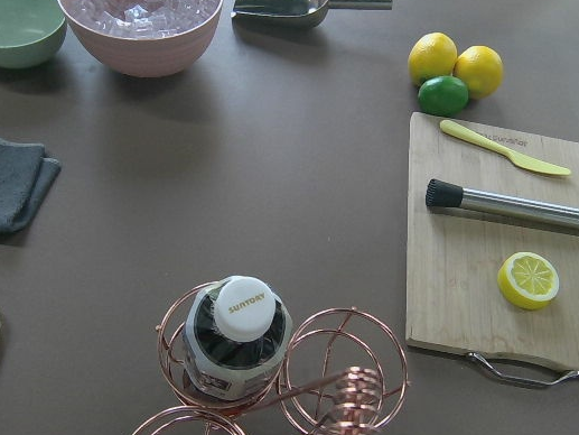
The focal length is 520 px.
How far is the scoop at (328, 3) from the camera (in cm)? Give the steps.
Physical size ≈ 23.0 cm
Edge pixels: (235, 3), (391, 3)
Size in the image = 391 − 235 = 156 px
Distance = focal length × physical size ÷ size in the image = 520 × 23.0 ÷ 156 = 76.7 cm
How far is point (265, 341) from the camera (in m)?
0.33
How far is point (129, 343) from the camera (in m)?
0.49
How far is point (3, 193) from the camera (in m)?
0.55
